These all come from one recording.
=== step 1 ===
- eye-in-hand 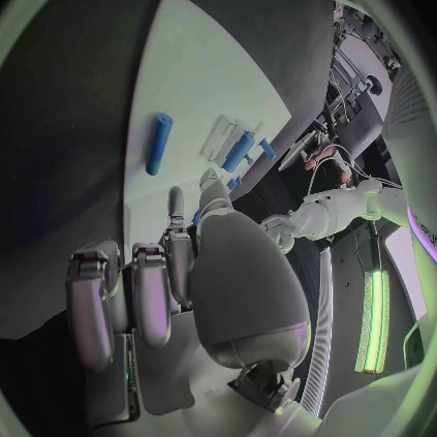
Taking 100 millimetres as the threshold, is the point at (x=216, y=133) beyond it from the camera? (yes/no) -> Yes
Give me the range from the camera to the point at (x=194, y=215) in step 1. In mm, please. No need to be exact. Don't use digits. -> Three hundred ninety-one millimetres
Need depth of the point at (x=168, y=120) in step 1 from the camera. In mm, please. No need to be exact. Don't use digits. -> Ninety-seven millimetres
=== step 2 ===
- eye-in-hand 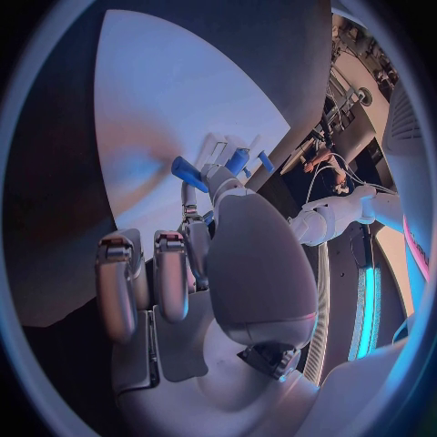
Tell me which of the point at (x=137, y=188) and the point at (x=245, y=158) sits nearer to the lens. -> The point at (x=137, y=188)
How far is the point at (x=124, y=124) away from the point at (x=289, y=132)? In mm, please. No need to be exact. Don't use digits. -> Three hundred ninety-two millimetres
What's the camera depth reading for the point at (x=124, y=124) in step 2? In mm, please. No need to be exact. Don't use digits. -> Sixty-two millimetres
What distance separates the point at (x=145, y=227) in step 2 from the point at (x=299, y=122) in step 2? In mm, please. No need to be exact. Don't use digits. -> Four hundred fifty-four millimetres
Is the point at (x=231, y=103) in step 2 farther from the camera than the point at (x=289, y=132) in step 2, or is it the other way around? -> The point at (x=289, y=132) in step 2
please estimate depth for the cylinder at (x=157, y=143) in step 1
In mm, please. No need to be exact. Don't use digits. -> One hundred two millimetres
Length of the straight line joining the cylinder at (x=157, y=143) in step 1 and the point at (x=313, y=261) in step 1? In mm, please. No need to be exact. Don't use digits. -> Three thousand sixty-eight millimetres
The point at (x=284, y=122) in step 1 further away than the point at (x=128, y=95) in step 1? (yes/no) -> Yes
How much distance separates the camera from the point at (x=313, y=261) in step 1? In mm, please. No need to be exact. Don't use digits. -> Two thousand three hundred seventy-two millimetres
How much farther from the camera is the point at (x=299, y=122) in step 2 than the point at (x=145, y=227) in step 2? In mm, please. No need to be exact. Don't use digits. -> Ninety-seven millimetres
